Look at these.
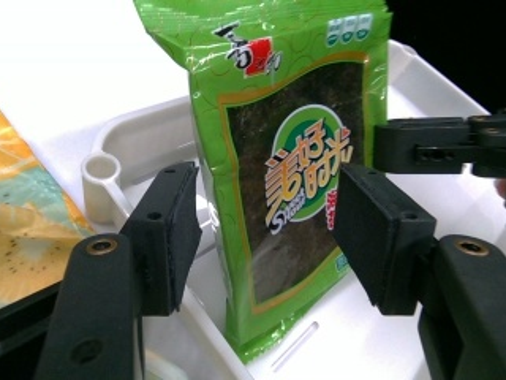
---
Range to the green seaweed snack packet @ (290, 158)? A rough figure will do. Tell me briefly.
Looks like 139 millimeters.
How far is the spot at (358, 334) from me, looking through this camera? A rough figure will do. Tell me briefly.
185 millimeters, roughly.
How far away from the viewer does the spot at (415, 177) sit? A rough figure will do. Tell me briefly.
Roughly 284 millimeters from the viewpoint.
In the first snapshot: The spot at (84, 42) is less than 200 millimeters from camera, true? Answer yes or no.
no
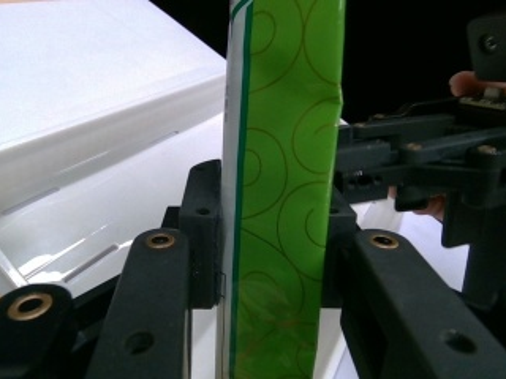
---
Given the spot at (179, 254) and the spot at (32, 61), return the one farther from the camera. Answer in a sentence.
That's the spot at (32, 61).
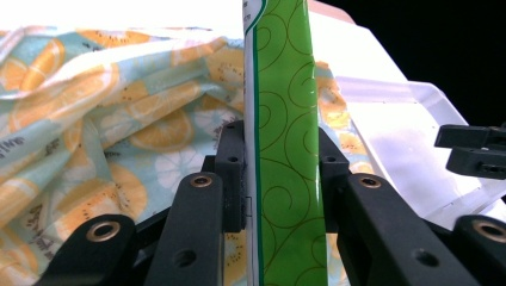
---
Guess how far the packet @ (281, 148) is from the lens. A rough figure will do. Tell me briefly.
81 millimeters from the camera.
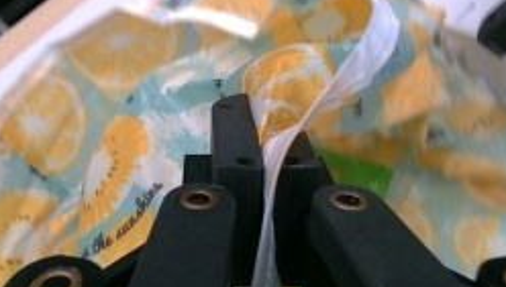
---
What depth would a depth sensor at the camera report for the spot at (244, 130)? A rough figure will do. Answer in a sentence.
The camera is 97 millimeters from the spot at (244, 130).
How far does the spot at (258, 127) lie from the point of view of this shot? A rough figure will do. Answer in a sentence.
That's 99 millimeters.
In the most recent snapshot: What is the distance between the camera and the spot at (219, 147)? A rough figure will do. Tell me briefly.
Approximately 90 millimeters.
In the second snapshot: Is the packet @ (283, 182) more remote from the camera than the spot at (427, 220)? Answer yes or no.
no
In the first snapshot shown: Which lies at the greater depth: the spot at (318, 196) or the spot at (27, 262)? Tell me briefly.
the spot at (318, 196)
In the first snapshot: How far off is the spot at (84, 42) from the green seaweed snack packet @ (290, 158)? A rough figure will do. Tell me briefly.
roughly 198 millimeters
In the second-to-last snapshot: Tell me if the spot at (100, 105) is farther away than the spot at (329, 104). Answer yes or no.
no
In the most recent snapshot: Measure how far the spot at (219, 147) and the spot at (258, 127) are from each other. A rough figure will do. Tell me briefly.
Straight line: 13 millimeters.
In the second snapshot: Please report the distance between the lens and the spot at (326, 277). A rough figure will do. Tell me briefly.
Roughly 84 millimeters.
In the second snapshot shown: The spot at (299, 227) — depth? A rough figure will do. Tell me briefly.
75 millimeters from the camera.
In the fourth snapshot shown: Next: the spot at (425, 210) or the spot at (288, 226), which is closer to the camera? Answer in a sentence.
Pretty sure it's the spot at (288, 226).
